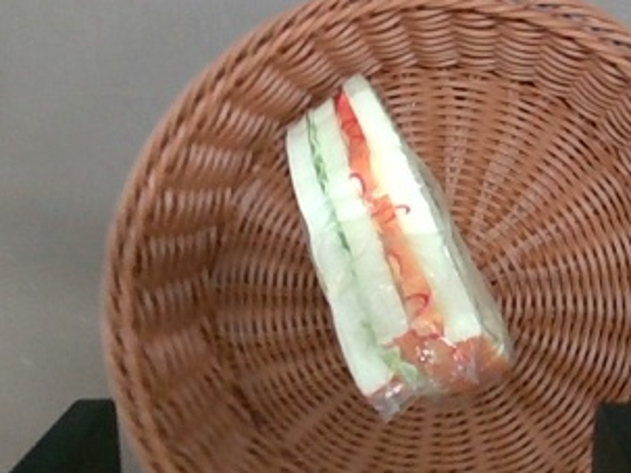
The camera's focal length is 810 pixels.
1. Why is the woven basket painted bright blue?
It isn't blue; it's brown.
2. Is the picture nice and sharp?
No, it's a bit soft and blurry.
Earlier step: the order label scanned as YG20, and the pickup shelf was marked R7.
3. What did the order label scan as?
YG20
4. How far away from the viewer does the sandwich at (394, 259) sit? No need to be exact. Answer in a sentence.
From the viewpoint of this photo, the sandwich at (394, 259) is 30 cm away.
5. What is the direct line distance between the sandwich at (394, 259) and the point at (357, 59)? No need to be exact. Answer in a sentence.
The actual distance between the sandwich at (394, 259) and the point at (357, 59) is close to 11 cm.
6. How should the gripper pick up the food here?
Gently, by its sides, without squashing it.
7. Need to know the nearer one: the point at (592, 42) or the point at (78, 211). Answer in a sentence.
Comparing the point at (592, 42) and the point at (78, 211), the smaller distance from the camera belongs to the point at (592, 42).
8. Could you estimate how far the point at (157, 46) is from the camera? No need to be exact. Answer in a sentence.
The point at (157, 46) appears at a camera distance of 40 cm.
